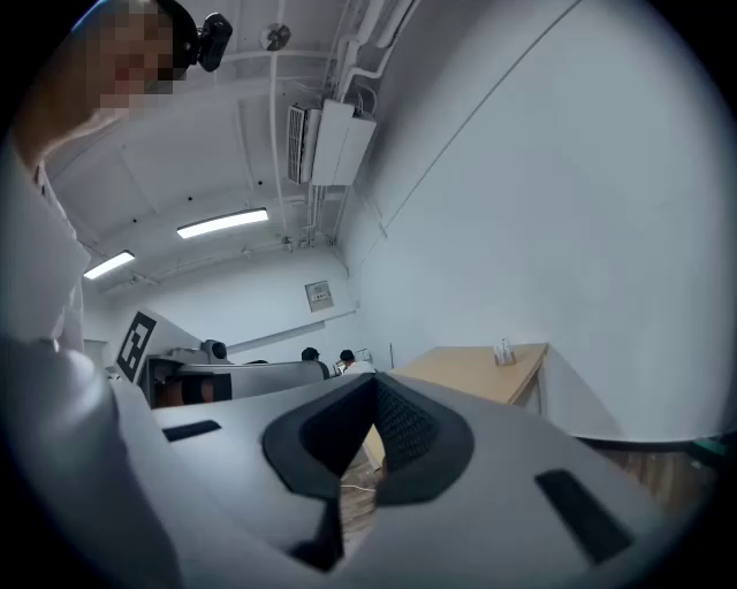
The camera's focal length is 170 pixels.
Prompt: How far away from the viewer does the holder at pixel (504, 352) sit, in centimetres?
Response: around 75.7 cm

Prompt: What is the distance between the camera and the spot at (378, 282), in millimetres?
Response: around 2372 mm

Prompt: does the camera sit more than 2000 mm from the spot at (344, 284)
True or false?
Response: true

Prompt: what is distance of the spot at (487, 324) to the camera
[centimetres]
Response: around 106.1 cm

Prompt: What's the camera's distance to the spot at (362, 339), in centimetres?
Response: around 334.2 cm

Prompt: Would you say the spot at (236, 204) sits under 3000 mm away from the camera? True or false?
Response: true

